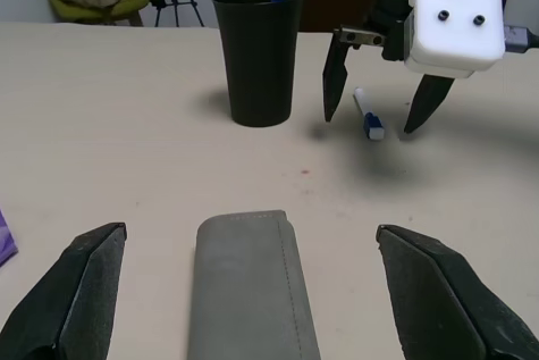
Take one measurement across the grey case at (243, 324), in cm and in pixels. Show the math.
Actual size ≈ 5.7 cm
Endpoints: (190, 335), (309, 311)
Apparent size = sqrt((309 - 190)^2 + (335 - 311)^2) = 121 px
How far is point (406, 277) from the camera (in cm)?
10.3
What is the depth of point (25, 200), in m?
0.36
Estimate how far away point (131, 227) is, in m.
0.32
